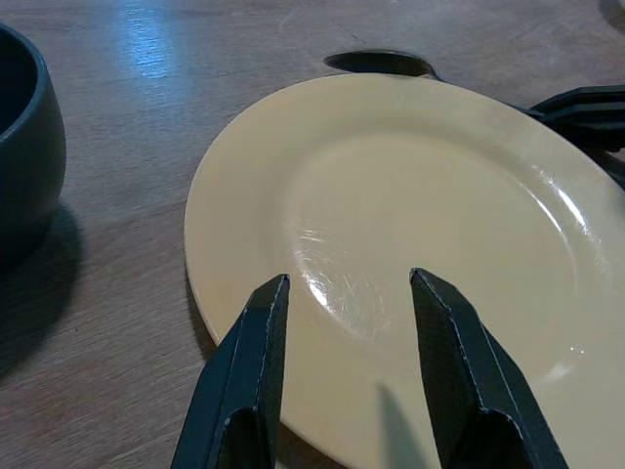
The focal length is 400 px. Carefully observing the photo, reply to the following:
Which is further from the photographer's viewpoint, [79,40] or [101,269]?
[79,40]

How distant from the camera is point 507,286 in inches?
6.40

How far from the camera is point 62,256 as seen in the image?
0.150 m

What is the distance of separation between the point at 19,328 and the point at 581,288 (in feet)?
0.701

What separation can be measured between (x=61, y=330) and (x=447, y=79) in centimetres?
25.2

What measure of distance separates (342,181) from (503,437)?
0.135 metres

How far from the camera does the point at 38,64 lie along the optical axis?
12.1 centimetres

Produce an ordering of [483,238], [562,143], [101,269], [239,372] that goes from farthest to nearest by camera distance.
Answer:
1. [562,143]
2. [483,238]
3. [101,269]
4. [239,372]

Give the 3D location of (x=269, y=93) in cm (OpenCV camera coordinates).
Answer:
(-2.9, -8.0, 22.6)

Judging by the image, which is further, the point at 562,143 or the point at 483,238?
the point at 562,143

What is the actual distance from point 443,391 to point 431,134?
15.8 centimetres

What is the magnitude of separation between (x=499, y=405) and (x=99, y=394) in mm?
117

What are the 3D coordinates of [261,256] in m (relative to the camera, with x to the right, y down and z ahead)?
(-0.022, 0.009, 0.152)

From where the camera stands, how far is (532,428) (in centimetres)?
6.1

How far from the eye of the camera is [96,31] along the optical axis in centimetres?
24.1

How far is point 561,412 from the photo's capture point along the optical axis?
0.431ft

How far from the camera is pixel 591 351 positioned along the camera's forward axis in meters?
0.148

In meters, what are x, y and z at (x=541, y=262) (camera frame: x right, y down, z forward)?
(0.096, 0.013, 0.172)

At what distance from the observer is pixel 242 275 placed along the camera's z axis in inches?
5.64

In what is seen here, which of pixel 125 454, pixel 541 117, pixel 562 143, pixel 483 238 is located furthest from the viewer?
pixel 541 117

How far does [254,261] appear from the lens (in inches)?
5.87

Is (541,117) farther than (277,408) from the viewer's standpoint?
Yes

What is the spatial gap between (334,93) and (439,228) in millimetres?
87
